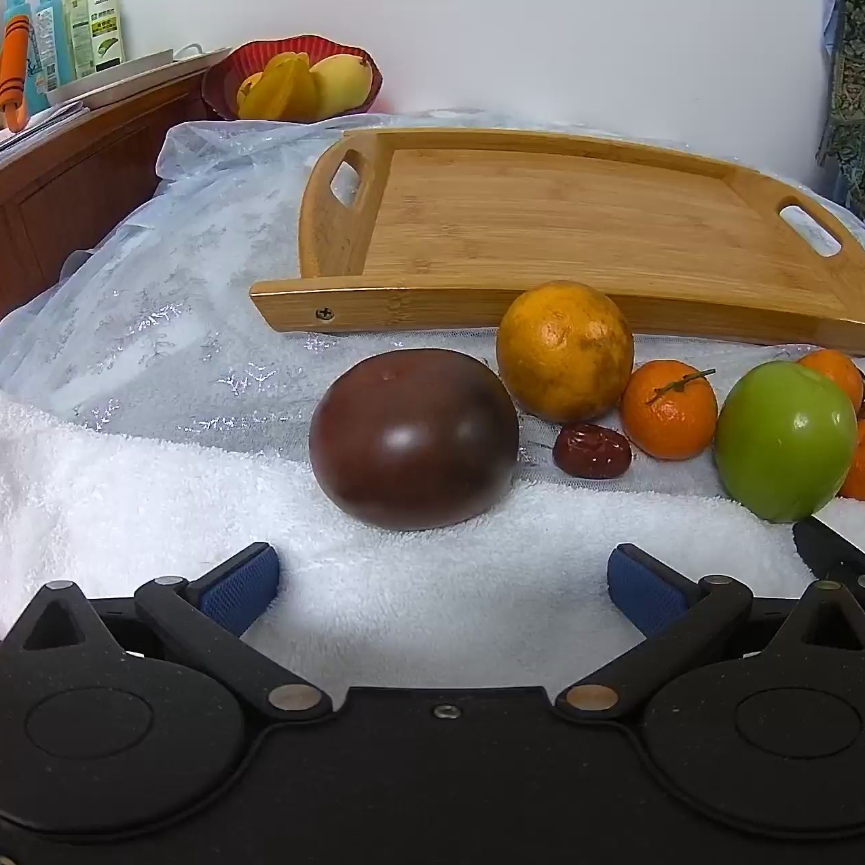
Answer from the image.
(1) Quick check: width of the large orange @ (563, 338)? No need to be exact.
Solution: 5 centimetres.
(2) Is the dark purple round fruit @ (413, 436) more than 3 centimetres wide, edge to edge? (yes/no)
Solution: Yes.
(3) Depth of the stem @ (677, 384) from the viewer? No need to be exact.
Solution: 17 centimetres.
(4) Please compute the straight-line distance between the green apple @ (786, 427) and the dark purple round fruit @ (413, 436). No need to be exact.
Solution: 12 centimetres.
